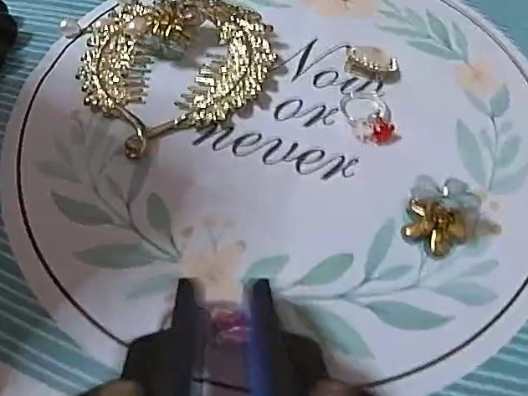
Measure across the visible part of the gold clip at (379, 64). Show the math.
Real span ≈ 2.1 cm
Edges: (345, 53), (399, 71)
Span in the image = √((399 - 345)² + (71 - 53)²) = 57 px
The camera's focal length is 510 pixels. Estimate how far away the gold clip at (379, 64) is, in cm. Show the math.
Depth = focal length · real span / span in the image = 510 · 2.1 / 57 = 18.8 cm
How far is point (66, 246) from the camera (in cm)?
14.6
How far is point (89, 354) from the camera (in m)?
0.126
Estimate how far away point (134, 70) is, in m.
0.188
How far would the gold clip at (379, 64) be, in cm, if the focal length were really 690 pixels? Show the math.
Depth = focal length · real span / span in the image = 690 · 2.1 / 57 = 25.4 cm
